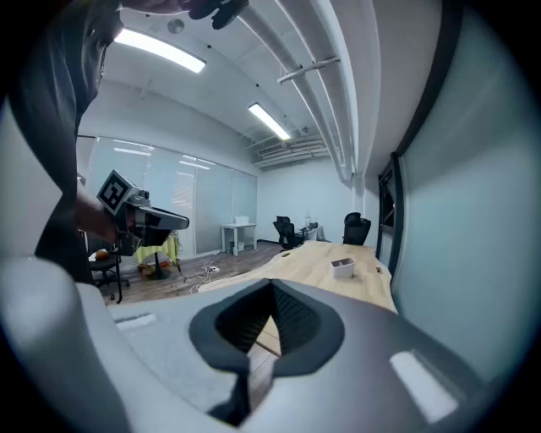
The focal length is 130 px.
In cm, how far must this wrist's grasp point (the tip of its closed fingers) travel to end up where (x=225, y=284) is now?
55.5

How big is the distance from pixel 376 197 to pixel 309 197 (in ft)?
6.469

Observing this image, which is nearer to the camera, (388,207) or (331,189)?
(388,207)

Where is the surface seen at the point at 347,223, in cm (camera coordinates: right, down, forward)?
(90.5, 10.9, 140.6)

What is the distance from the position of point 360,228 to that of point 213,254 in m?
3.262

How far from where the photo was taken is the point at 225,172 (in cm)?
340.4

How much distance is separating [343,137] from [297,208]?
2690mm

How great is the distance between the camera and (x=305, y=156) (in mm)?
3612

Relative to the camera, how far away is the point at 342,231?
321.9 cm

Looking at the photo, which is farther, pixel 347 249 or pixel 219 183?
pixel 219 183

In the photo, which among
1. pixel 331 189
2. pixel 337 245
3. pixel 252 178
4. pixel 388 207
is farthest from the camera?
pixel 252 178

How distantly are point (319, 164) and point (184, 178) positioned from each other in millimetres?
3698

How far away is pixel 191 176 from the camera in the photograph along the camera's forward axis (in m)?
2.626

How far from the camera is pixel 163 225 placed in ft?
0.667

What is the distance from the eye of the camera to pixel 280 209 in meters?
4.182

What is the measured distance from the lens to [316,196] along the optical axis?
3.650 m

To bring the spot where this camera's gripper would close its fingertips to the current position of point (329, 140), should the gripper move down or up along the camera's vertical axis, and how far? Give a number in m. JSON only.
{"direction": "up", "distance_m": 1.035}

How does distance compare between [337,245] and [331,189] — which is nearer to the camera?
[337,245]

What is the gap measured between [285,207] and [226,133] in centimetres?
293.5

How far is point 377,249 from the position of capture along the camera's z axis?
190.2 centimetres

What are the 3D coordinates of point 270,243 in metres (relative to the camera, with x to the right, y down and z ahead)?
(-0.041, 1.045, 4.462)

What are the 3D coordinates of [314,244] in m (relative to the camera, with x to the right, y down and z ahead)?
(0.480, 0.339, 1.368)

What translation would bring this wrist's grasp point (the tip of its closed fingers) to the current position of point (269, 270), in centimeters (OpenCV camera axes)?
(-1.0, 28.1, 62.2)

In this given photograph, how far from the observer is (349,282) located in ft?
1.758

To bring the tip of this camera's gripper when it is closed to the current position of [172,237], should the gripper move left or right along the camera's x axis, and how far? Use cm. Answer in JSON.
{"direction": "left", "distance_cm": 152.9}

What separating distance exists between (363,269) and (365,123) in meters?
1.442

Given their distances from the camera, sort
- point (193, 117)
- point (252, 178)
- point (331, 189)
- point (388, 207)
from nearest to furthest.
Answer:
point (388, 207) → point (193, 117) → point (331, 189) → point (252, 178)
